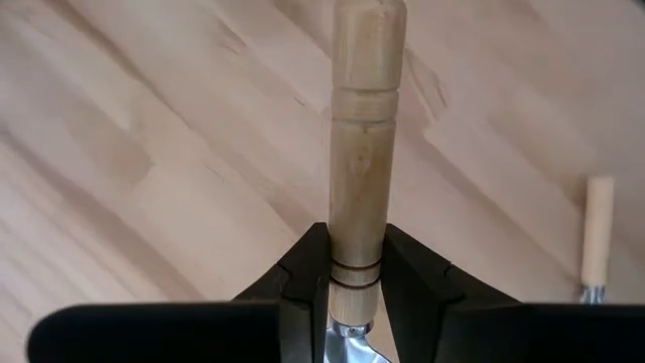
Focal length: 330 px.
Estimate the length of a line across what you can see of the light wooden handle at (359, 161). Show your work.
Real size ≈ 1.5 cm
Endpoints: (331, 160), (391, 163)
Size in pixels = √((391 - 331)² + (163 - 160)²) = 60 px
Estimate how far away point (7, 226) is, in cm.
32.6
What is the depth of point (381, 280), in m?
0.096
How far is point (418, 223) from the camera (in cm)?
29.1
